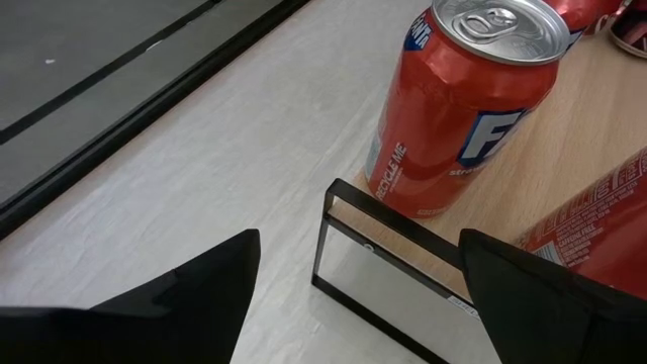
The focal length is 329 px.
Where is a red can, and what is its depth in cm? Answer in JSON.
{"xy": [465, 101], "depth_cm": 12.5}
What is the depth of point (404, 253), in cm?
18.5
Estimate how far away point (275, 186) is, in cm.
39.4
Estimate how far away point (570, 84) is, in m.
0.30
